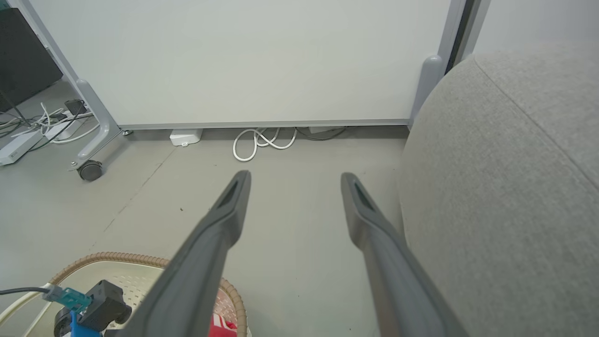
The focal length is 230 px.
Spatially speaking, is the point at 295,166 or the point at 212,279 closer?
the point at 212,279

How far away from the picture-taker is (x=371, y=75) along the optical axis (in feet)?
1.787

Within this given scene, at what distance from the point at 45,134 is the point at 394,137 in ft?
4.483

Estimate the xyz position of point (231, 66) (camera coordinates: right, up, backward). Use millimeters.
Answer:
(-165, 253, -571)

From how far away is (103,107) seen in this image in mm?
710

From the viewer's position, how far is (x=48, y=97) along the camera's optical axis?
1351 mm

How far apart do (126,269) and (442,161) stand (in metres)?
0.429

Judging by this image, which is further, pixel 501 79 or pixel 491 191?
pixel 501 79

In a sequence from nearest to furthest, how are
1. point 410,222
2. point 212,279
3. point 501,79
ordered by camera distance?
point 212,279 < point 501,79 < point 410,222

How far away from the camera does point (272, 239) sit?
1.576 ft

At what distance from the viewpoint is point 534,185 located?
13.2 centimetres

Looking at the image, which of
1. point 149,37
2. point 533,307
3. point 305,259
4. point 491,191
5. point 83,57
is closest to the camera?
point 533,307

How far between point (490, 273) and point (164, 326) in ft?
0.606

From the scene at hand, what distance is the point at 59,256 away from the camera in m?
0.496

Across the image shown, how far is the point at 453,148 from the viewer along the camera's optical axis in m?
0.216

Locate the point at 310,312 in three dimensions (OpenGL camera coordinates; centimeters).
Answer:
(2.2, -24.2, -37.6)

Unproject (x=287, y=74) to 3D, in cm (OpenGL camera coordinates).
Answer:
(-2.4, 23.1, -56.9)

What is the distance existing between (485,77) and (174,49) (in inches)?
24.86

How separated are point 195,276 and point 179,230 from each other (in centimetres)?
52.9

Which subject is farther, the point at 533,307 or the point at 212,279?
the point at 533,307

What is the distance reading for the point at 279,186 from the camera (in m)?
0.588

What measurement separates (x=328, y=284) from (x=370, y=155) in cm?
36.7

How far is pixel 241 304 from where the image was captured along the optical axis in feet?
0.824
